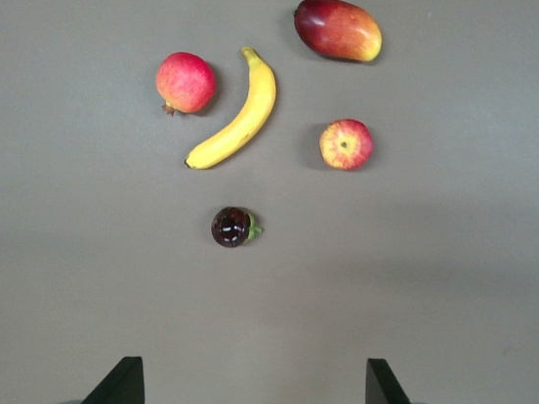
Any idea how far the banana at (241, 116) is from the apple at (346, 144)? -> 153 mm
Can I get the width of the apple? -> 70 mm
